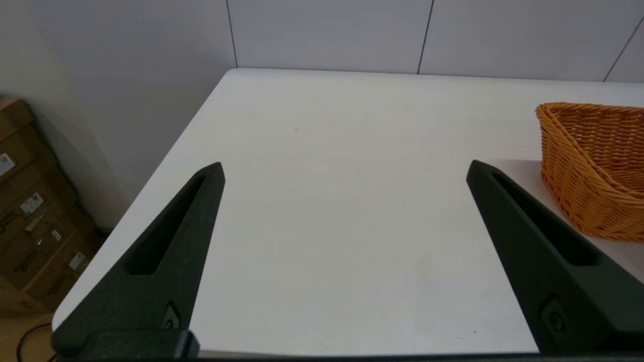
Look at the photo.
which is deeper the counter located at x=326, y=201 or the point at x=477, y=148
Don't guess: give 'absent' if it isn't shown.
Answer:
the point at x=477, y=148
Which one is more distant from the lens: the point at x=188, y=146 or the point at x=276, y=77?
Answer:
the point at x=276, y=77
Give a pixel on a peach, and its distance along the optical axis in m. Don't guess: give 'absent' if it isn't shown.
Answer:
absent
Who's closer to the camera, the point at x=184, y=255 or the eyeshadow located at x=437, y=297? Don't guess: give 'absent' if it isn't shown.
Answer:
absent
